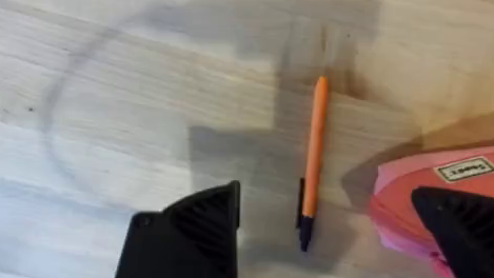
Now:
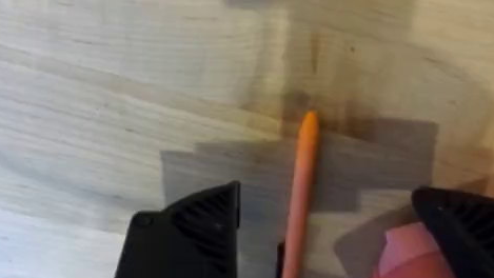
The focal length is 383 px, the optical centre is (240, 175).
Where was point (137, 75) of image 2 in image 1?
[208, 53]
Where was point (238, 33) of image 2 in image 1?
[274, 26]
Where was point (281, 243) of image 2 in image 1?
[302, 179]
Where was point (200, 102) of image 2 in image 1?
[248, 71]
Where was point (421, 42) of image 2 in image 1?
[393, 32]
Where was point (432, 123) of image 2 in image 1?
[406, 86]
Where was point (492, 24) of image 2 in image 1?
[438, 20]
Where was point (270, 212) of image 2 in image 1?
[294, 151]
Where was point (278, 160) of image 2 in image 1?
[300, 113]
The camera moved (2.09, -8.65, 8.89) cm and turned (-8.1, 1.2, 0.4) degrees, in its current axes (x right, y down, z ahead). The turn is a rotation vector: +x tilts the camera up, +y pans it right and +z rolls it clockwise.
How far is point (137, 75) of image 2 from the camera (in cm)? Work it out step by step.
In image 1: (208, 53)
Lens distortion: small
Without the rotation = (208, 53) rotated by (8.1, -1.2, -0.4) degrees = (197, -10)
Disparity in y = -10 - 75 = -85 px
Pixels from centre = -10 - 175 = -185 px
Depth = (focal length × move down - pixels from centre × move ahead) / disparity = (383 × (-8.65) - (-185) × 8.89) / (-85) = (-3312.95 - (-1644.65)) / (-85) = -1668.3 / (-85) = 19.6 cm
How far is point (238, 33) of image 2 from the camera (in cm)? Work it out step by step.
In image 1: (274, 26)
Lens distortion: small
Without the rotation = (274, 26) rotated by (8.1, -1.2, -0.4) degrees = (267, -40)
Disparity in y = -40 - 33 = -73 px
Pixels from centre = -40 - 175 = -215 px
Depth = (focal length × move down - pixels from centre × move ahead) / disparity = (383 × (-8.65) - (-215) × 8.89) / (-73) = (-3312.95 - (-1911.35)) / (-73) = -1401.6 / (-73) = 19.2 cm
